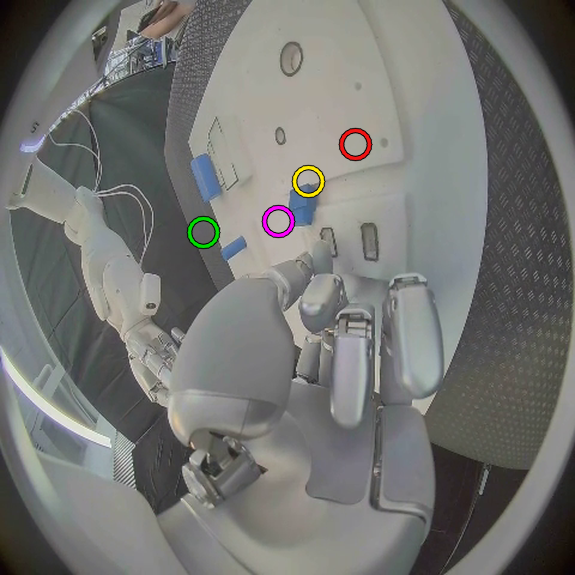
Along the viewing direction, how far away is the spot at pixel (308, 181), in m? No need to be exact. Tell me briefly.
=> About 0.12 meters.
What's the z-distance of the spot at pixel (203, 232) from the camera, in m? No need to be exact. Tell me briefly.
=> Maybe 0.44 meters.
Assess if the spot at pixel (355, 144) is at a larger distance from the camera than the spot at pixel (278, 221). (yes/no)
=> No
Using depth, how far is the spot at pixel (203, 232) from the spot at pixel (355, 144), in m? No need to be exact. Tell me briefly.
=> It's about 0.47 meters.
